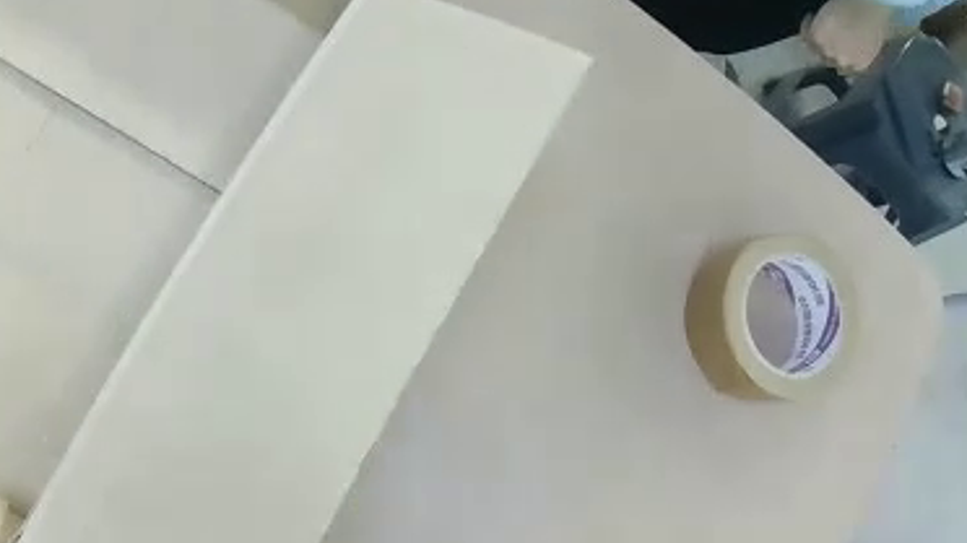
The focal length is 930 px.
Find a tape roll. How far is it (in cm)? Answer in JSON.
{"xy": [770, 305], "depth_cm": 61.6}
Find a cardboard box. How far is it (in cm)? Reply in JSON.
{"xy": [37, 170], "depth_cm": 50.5}
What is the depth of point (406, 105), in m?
0.442
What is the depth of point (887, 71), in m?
1.246
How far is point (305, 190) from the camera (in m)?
0.441
